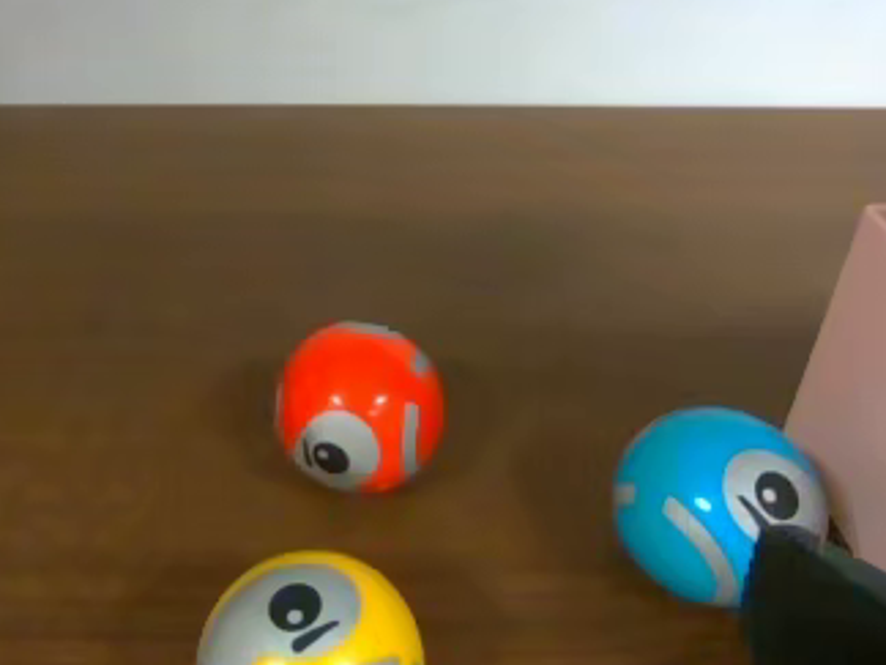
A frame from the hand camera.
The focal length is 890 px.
What's the minimum gripper opening that fits around the red ball at (362, 395)? Tell me briefly. About 55 mm, judging by the image.
which of the yellow ball at (313, 649) and the red ball at (362, 395) does the camera see from farther away
Tell me briefly. The red ball, by depth.
Tell me how far it is between the red ball at (362, 395) and the yellow ball at (313, 649). Tell me briefly. ~99 mm
